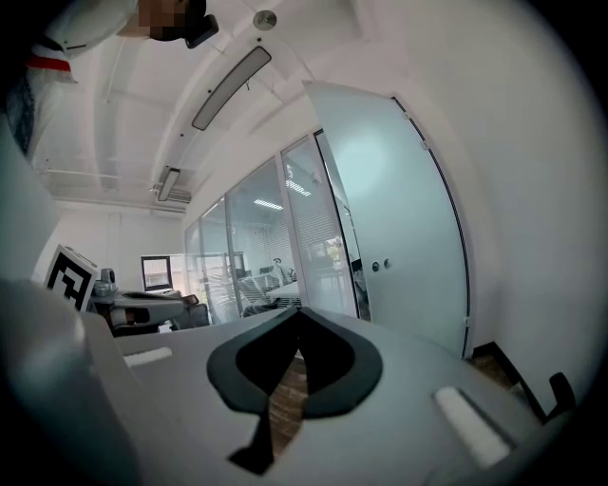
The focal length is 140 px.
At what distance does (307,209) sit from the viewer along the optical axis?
1.247m

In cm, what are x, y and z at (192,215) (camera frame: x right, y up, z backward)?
(-241.5, 51.2, -265.9)

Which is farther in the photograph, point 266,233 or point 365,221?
point 266,233

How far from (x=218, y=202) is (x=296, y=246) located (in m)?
1.628

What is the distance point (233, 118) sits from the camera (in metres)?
1.829

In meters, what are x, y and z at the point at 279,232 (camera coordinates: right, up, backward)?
(-0.230, 0.072, -1.395)

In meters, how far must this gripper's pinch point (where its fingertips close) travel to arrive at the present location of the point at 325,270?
1.084

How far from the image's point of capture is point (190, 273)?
275.0cm

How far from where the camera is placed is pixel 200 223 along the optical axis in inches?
94.19

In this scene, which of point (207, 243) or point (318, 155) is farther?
point (207, 243)

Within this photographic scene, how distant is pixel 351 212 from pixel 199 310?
2035 millimetres

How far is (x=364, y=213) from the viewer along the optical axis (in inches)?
21.14

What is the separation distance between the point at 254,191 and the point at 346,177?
4.352ft

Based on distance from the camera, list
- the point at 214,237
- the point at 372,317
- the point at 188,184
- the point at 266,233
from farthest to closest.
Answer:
the point at 188,184
the point at 214,237
the point at 266,233
the point at 372,317

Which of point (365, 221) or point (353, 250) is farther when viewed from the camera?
point (353, 250)

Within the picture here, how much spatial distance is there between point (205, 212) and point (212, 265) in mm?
970

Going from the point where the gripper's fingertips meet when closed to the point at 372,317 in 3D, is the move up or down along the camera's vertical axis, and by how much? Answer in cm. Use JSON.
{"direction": "down", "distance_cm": 26.3}

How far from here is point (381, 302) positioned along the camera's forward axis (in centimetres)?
50.0

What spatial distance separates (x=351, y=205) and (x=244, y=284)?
1632 mm

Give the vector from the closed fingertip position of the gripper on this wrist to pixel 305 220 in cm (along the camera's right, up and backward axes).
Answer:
(2.7, 21.9, -114.9)

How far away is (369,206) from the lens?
53.3 centimetres

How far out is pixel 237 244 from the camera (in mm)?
1761

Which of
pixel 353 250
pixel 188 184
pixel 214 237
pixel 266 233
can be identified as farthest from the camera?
pixel 188 184

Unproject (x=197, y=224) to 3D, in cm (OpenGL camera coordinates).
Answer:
(-212.9, 30.0, -249.6)

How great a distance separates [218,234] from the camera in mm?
2010

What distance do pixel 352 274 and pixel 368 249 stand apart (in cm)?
58.9

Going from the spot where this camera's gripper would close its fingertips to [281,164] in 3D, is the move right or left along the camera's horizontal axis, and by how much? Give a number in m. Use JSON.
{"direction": "left", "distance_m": 0.217}
